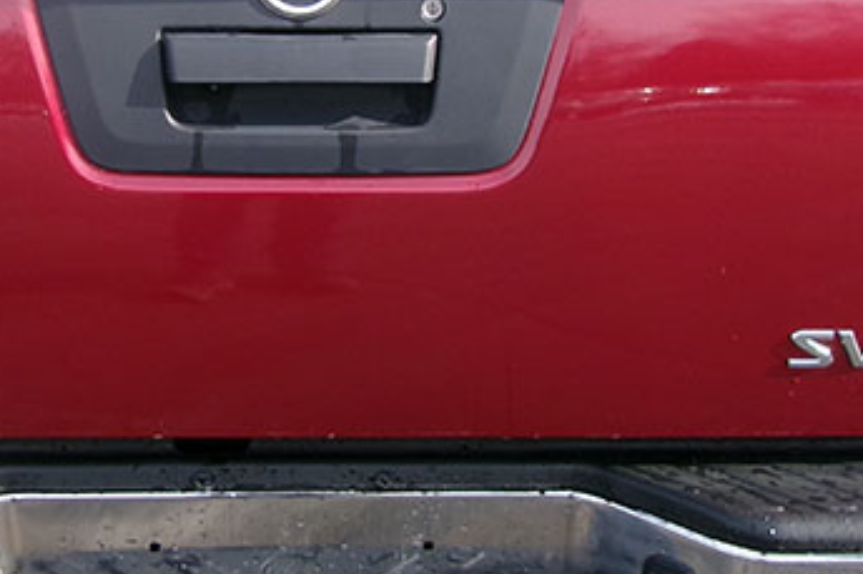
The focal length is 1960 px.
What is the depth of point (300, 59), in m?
1.868
